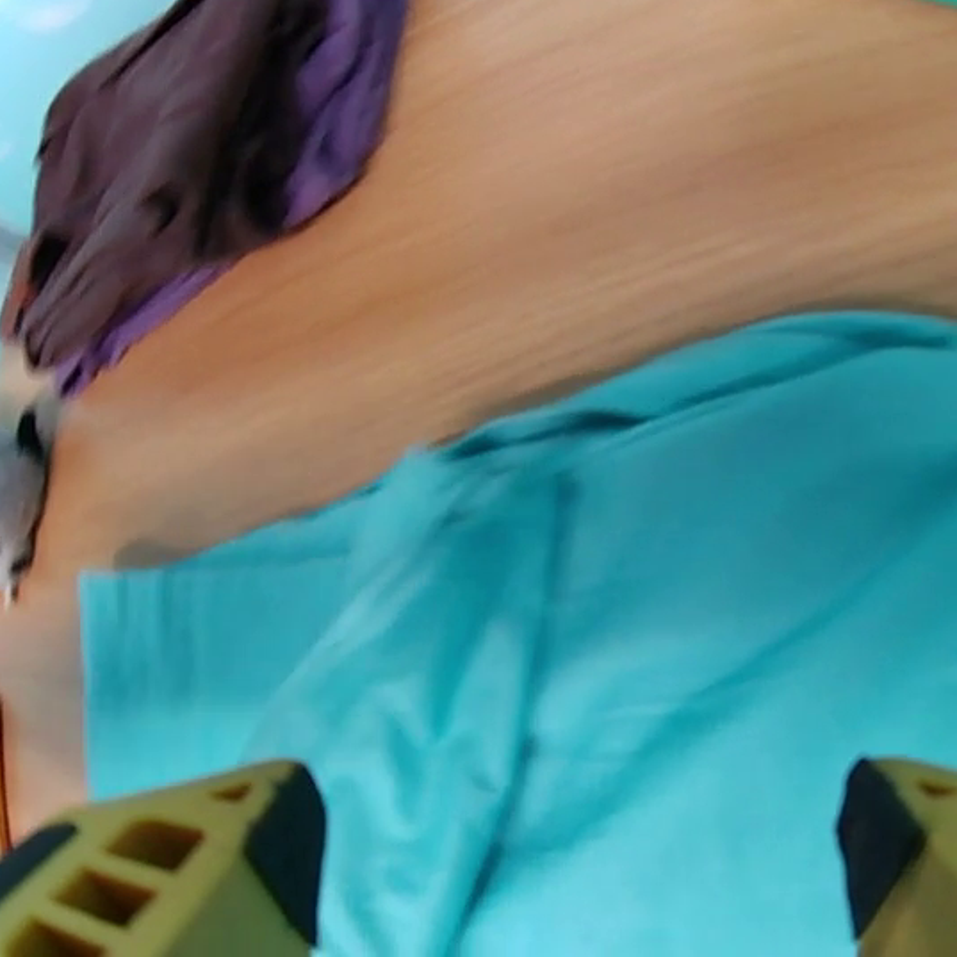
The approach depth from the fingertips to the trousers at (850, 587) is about seven centimetres.
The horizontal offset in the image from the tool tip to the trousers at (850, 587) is six centimetres to the right.
